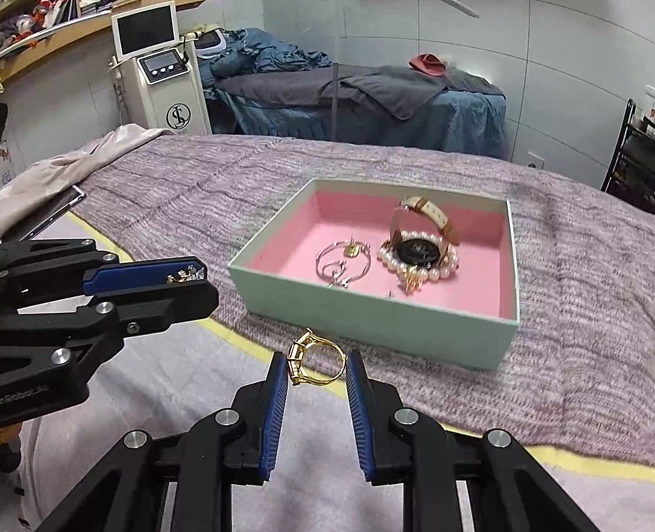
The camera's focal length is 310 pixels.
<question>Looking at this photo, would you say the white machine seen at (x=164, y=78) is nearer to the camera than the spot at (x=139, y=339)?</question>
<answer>No</answer>
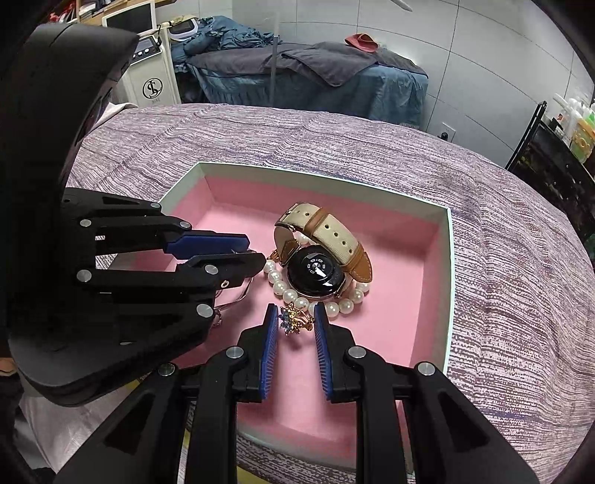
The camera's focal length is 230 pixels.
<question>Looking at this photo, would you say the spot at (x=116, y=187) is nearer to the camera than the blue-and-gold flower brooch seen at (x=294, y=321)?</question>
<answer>No</answer>
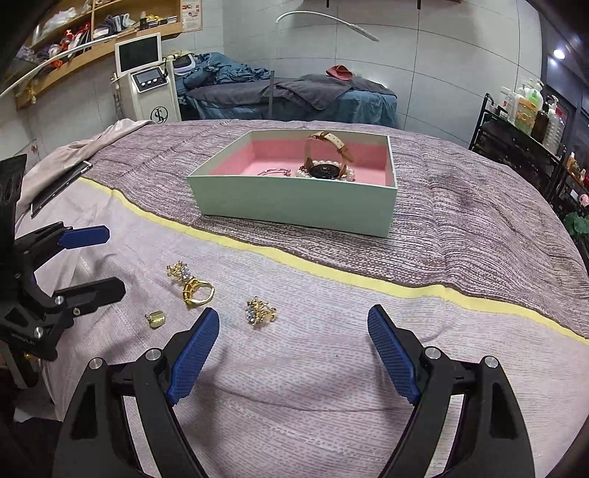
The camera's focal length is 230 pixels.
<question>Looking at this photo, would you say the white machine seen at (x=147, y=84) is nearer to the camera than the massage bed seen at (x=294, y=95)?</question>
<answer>No</answer>
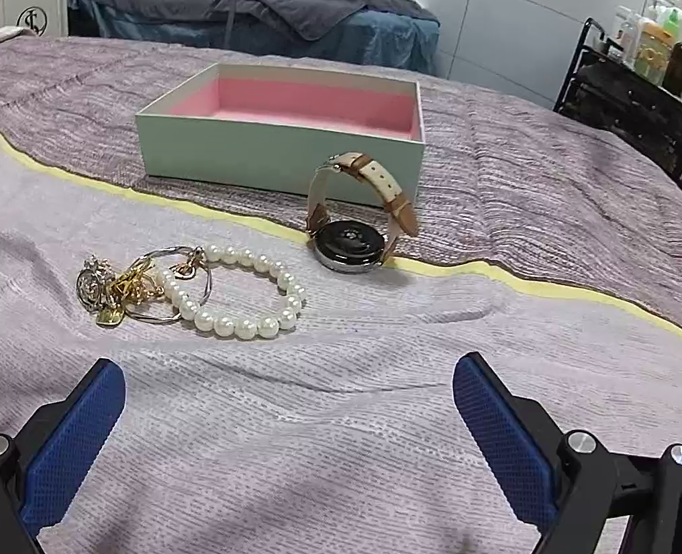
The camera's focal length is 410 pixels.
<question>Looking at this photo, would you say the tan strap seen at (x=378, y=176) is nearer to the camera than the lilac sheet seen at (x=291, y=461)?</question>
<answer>No</answer>
